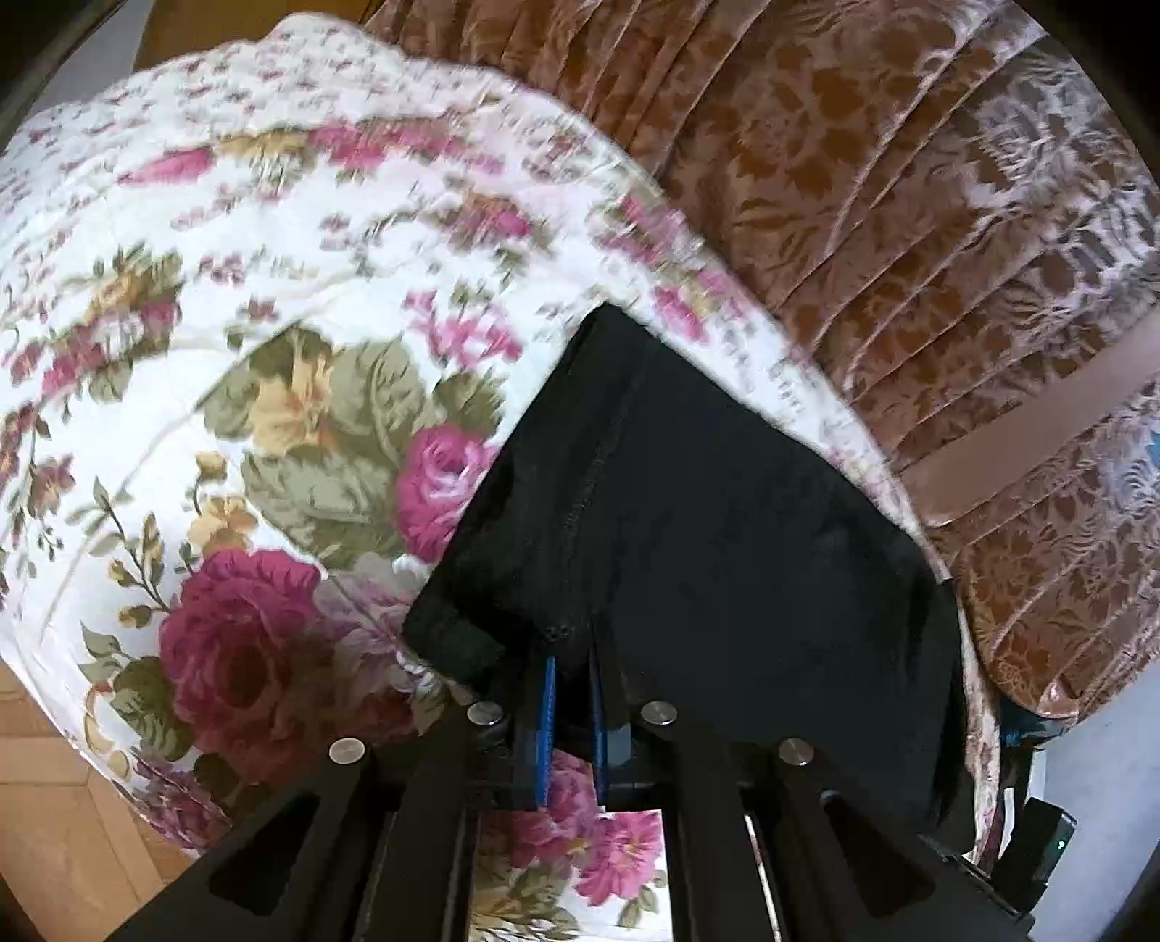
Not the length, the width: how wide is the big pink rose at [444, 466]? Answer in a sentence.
A gripper closing on the big pink rose at [444, 466] needs an opening of about 2.5 centimetres.

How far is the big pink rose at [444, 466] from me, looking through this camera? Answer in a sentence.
The z-distance from the camera to the big pink rose at [444, 466] is 15.1 centimetres.

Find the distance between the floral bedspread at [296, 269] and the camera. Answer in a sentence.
As far as I can tell, the floral bedspread is 14.1 centimetres from the camera.

